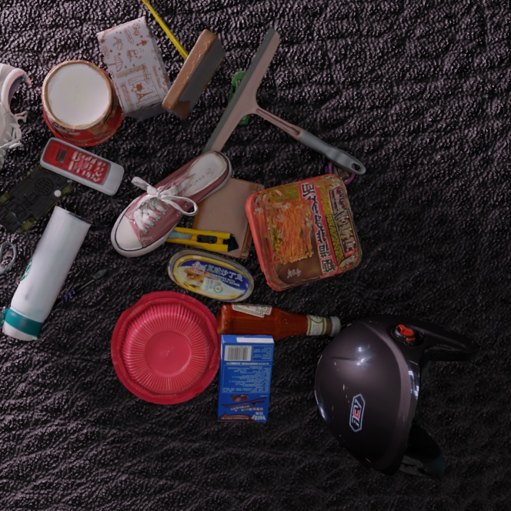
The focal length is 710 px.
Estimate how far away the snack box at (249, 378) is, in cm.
117.1
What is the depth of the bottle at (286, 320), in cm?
118.4
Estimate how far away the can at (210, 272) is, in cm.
118.1
